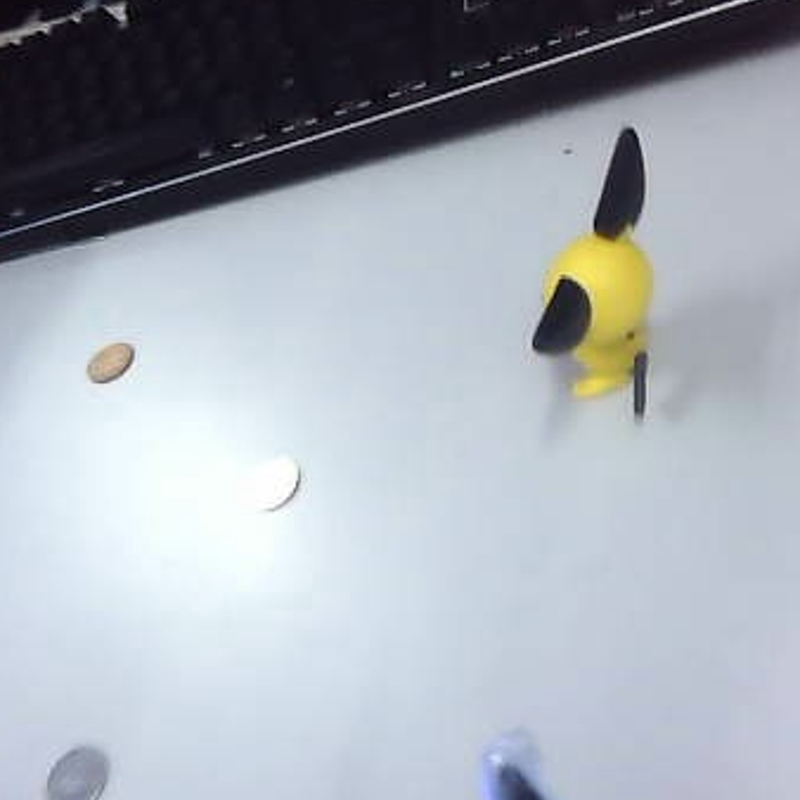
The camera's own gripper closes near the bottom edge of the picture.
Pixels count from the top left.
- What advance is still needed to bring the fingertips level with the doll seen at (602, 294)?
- That'd be 19.5 centimeters.
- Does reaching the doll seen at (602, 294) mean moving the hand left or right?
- From what I can see, right.
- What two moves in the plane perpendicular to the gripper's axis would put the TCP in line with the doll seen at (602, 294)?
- Move 7.9 centimeters right and 5.4 centimeters down.
